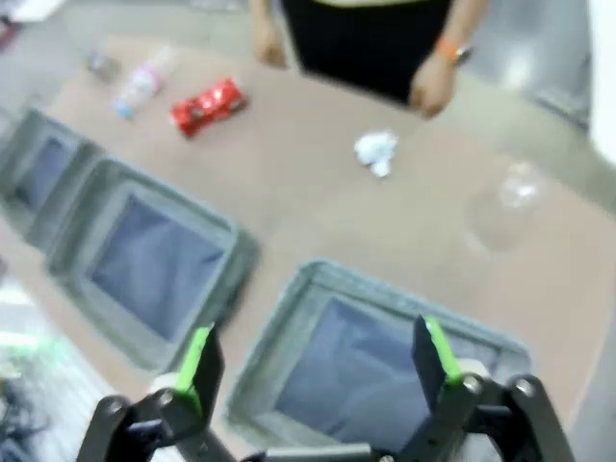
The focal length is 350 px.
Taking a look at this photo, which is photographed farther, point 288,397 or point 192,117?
point 192,117

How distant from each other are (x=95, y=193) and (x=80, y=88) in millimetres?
427

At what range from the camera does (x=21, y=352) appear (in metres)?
0.611

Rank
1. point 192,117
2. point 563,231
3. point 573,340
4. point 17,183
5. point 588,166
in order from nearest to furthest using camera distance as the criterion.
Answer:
1. point 573,340
2. point 563,231
3. point 192,117
4. point 17,183
5. point 588,166

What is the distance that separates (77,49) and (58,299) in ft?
9.222

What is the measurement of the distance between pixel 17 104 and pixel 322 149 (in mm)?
2828

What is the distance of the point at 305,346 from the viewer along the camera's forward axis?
416 mm

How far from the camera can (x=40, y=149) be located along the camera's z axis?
0.631m

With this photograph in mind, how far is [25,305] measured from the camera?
26.50 inches

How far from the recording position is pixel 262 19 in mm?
654

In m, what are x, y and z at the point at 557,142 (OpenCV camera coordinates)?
(1.235, -0.474, 1.374)

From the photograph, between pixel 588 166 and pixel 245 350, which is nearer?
pixel 245 350

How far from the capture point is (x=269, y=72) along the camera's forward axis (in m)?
0.585

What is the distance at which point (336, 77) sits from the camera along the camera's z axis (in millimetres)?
674

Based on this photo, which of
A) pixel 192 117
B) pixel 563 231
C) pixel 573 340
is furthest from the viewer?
pixel 192 117

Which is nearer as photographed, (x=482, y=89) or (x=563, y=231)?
(x=563, y=231)

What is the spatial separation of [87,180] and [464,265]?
0.556 meters

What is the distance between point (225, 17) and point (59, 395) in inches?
93.68

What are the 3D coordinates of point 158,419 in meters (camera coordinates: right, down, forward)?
(-0.042, 0.051, 0.085)

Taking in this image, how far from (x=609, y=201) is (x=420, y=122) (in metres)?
1.464

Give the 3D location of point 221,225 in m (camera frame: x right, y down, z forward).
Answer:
(-0.114, -0.019, 0.470)

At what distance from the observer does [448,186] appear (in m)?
0.463

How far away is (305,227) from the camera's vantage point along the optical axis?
1.564 ft
